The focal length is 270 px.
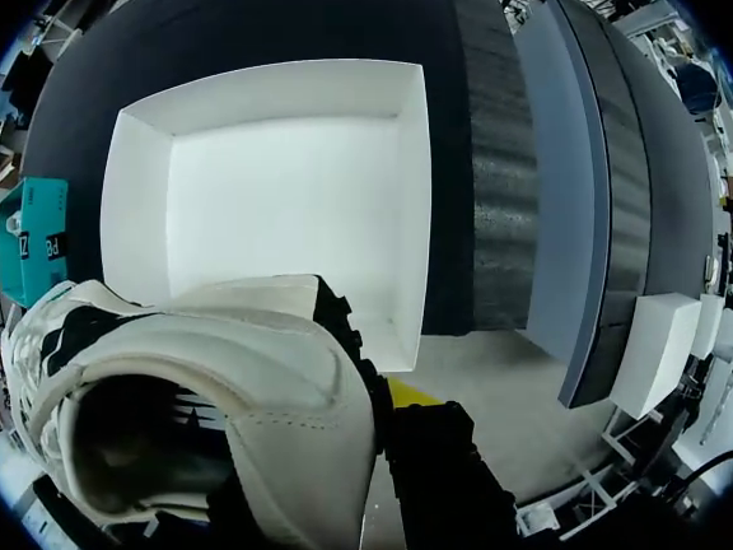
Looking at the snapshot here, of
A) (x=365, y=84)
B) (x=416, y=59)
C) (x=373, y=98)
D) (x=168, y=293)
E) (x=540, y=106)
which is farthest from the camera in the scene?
(x=540, y=106)

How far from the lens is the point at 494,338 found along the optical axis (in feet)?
4.066

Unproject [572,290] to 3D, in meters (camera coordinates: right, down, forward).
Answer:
(0.506, 0.038, 0.520)

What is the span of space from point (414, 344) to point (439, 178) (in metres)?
0.241

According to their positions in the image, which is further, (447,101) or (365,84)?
(447,101)

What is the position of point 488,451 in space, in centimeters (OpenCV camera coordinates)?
(80.2, 115.1, 135.2)

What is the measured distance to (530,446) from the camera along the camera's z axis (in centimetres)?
138.0

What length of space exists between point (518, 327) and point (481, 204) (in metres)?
0.221

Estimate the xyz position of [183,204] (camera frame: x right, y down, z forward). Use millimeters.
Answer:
(-286, -111, 341)

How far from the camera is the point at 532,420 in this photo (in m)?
1.339

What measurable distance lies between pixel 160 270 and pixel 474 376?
54.59 inches

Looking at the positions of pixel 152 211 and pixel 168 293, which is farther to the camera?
pixel 168 293

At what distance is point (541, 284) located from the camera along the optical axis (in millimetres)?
596

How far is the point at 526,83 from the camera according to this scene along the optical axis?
336 mm

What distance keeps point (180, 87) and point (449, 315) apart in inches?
18.72

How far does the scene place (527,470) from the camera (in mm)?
1433

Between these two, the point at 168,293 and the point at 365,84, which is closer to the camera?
the point at 365,84

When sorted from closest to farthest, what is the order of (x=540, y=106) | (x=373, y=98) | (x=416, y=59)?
1. (x=373, y=98)
2. (x=416, y=59)
3. (x=540, y=106)

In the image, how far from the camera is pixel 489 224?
0.376 m

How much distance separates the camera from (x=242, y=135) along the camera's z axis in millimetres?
332

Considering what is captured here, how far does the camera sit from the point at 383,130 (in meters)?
0.341

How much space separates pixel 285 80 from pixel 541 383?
1.817 m

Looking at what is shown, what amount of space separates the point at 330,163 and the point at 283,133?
0.285ft
